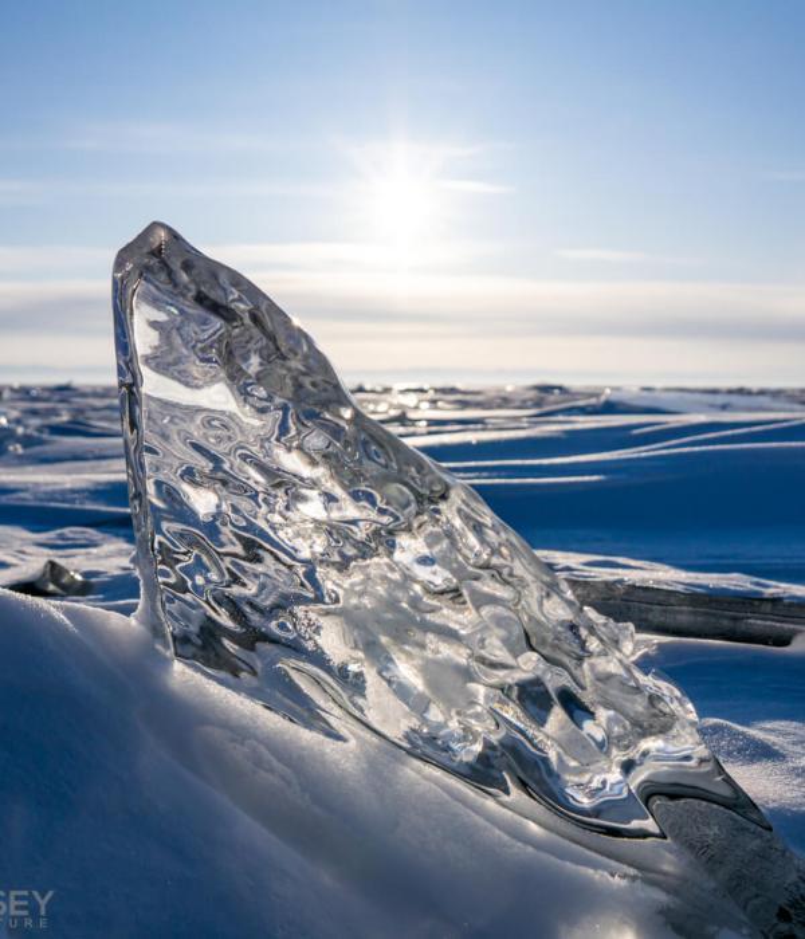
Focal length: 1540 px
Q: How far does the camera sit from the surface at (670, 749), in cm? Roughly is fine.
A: 127 cm
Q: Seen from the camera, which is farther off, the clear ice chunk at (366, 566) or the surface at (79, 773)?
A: The clear ice chunk at (366, 566)
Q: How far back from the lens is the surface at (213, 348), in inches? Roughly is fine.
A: 50 in
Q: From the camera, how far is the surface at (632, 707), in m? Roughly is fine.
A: 1.28 m
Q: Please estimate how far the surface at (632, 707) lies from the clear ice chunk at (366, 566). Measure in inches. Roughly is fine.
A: 10 in
